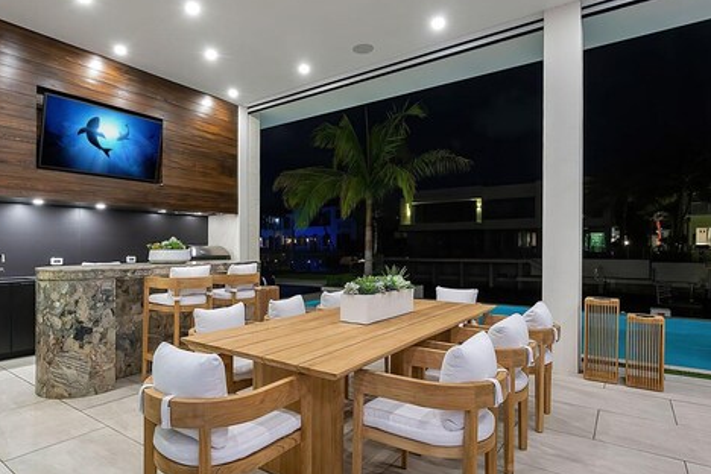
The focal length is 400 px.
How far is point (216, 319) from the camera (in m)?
2.695
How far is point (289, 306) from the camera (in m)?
3.174
